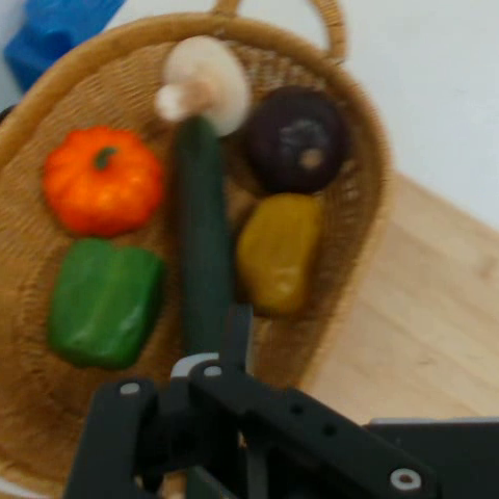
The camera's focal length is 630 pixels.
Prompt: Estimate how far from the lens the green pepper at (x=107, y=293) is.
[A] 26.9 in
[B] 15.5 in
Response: B

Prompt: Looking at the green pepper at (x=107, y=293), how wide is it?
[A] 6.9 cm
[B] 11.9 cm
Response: A

